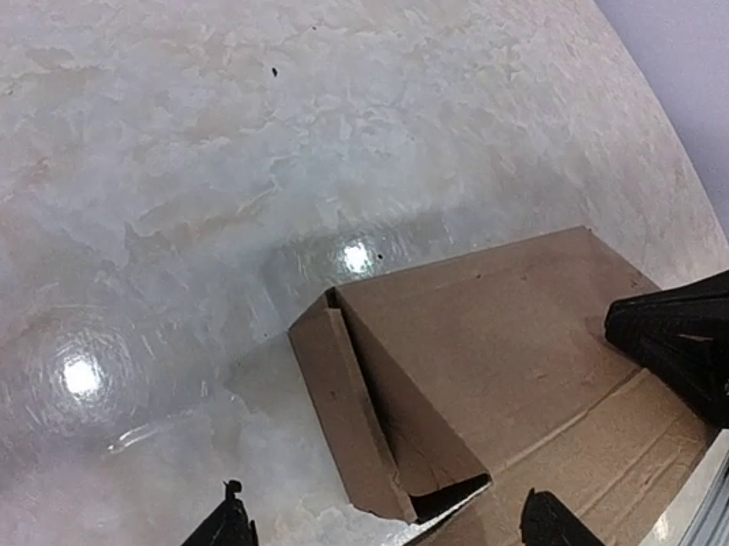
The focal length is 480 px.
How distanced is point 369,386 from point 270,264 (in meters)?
0.087

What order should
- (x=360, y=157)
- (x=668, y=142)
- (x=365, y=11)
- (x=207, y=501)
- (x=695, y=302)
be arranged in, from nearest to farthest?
(x=695, y=302), (x=207, y=501), (x=360, y=157), (x=365, y=11), (x=668, y=142)

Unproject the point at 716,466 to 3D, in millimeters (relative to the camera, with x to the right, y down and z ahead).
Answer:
(351, 194, 364)

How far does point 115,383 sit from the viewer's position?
0.598 ft

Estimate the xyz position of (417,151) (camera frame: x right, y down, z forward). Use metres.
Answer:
(0.033, -0.076, 0.296)

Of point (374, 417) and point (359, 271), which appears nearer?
point (374, 417)

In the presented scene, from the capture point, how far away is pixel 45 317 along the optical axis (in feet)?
0.576

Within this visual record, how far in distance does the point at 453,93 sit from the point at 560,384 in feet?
0.790

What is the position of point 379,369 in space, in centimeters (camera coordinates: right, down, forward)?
(0.5, 3.4, 16.8)

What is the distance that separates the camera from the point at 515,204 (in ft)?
1.062

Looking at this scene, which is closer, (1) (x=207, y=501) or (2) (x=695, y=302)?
(2) (x=695, y=302)

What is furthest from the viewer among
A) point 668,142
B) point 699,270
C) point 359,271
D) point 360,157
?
point 668,142

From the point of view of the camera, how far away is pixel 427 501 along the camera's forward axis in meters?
0.162

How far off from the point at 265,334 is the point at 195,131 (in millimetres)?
111

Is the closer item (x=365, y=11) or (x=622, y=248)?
(x=365, y=11)

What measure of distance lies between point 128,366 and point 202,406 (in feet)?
0.120

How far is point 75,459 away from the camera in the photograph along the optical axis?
164mm

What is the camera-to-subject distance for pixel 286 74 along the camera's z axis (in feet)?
0.885

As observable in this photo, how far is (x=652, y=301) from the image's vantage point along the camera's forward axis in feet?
0.560

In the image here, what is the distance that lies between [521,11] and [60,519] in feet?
1.787

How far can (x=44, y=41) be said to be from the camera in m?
0.206

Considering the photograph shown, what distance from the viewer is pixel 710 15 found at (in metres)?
0.480

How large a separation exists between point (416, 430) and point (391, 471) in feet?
0.087
